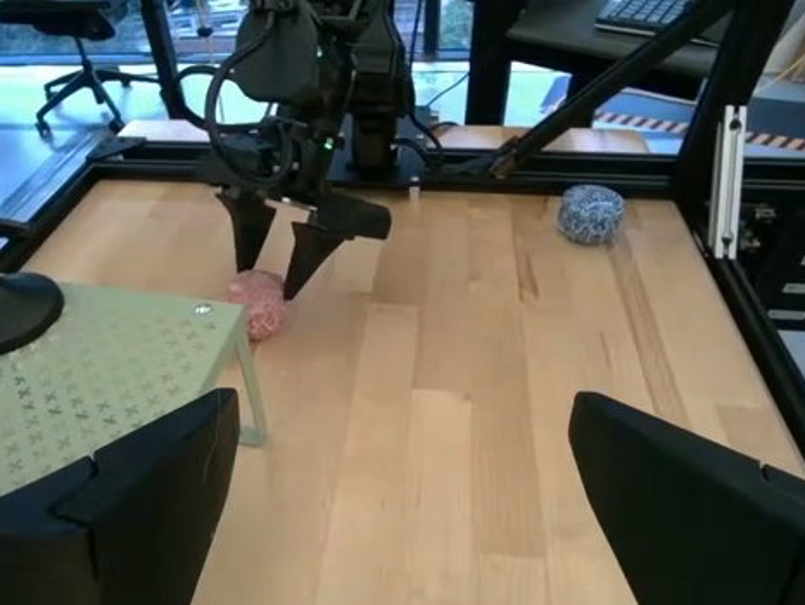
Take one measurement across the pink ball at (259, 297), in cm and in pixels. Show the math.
True span ~ 6.2 cm
Opposite edges: (244, 272), (279, 330)
Span in pixels = sqrt((279 - 244)**2 + (330 - 272)**2) = 68 px
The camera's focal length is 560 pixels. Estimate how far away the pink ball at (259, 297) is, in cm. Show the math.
Depth = focal length * true span / span in pixels = 560 * 6.2 / 68 = 51.1 cm
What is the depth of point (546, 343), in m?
0.49
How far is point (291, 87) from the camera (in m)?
0.38
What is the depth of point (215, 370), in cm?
31.1
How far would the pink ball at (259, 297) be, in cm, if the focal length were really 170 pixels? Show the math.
Depth = focal length * true span / span in pixels = 170 * 6.2 / 68 = 15.5 cm
